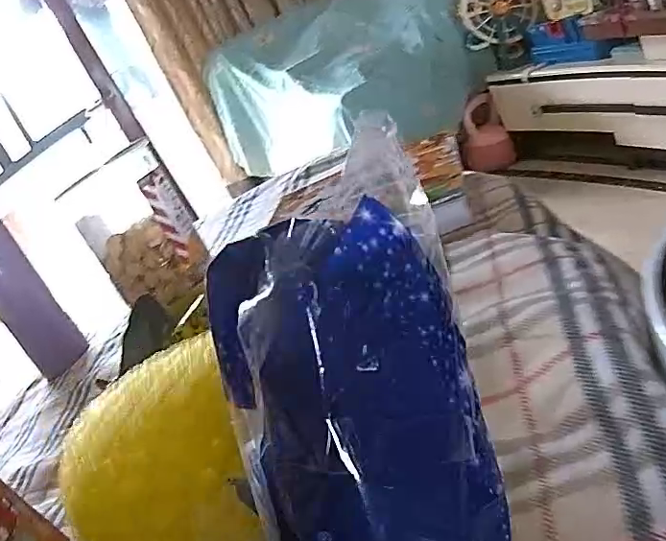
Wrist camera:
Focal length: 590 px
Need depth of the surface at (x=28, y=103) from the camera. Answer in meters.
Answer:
3.507 m or so.
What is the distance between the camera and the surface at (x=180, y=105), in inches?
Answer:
I'd estimate 97.7 in.
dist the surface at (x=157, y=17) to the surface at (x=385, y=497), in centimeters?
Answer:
Best guess: 265.0 cm.
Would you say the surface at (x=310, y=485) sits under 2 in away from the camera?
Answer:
no
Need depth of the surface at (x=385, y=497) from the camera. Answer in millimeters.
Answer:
Looks like 82 mm.
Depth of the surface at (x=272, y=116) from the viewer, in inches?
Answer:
The camera is 85.1 in from the surface at (x=272, y=116).
